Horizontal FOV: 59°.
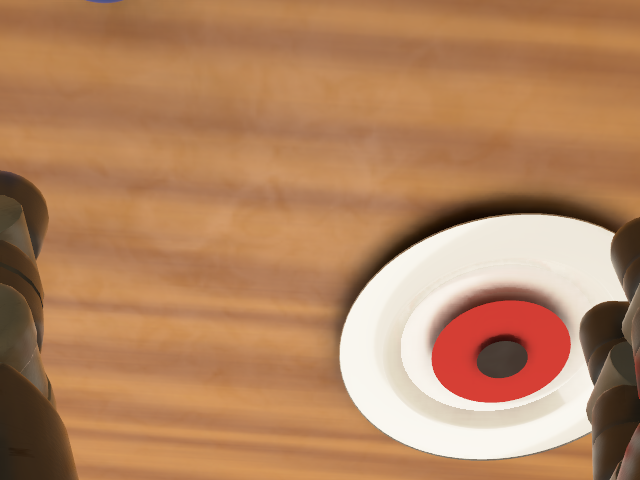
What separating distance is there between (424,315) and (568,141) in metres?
0.168

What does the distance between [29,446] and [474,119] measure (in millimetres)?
341

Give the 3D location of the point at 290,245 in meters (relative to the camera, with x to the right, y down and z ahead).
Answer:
(-0.022, 0.004, 0.423)

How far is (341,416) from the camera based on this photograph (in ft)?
1.704

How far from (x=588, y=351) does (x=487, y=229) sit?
0.767 ft

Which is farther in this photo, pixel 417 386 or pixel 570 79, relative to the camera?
pixel 417 386

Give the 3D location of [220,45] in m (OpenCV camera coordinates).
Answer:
(-0.062, -0.121, 0.348)

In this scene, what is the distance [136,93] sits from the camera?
1.199 feet

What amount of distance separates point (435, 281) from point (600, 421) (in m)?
0.283

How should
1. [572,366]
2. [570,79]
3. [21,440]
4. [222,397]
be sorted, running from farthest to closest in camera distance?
[222,397] → [572,366] → [570,79] → [21,440]

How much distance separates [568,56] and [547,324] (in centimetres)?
20.1

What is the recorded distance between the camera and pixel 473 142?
0.377 m

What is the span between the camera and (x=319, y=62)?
1.156 ft

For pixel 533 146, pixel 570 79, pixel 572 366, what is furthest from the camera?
pixel 572 366

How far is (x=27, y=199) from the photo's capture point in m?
0.148

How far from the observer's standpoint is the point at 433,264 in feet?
1.346

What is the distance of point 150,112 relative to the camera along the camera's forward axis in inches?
14.64

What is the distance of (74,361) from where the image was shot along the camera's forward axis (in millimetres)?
491

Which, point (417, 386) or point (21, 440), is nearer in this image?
point (21, 440)

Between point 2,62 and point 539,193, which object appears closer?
point 2,62

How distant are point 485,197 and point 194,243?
21.7 cm

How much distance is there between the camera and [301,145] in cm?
38.1

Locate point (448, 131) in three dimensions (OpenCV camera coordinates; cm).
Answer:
(8.6, -7.2, 37.4)
